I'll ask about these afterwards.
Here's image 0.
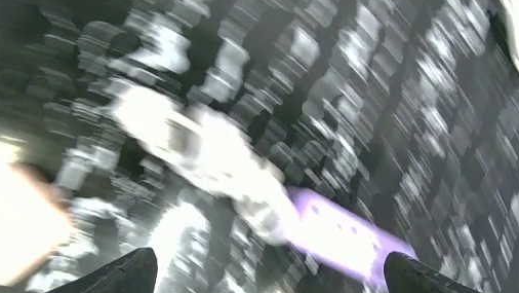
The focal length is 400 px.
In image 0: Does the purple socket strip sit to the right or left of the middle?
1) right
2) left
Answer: 1
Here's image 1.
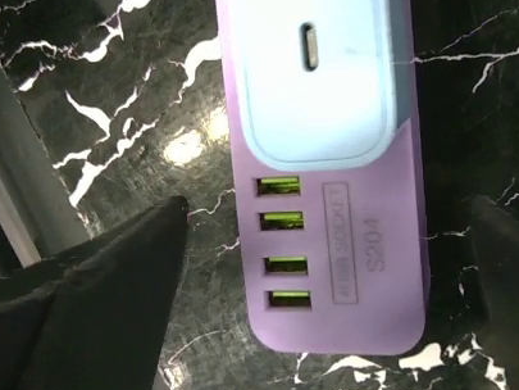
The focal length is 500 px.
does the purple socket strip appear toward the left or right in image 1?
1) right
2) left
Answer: 1
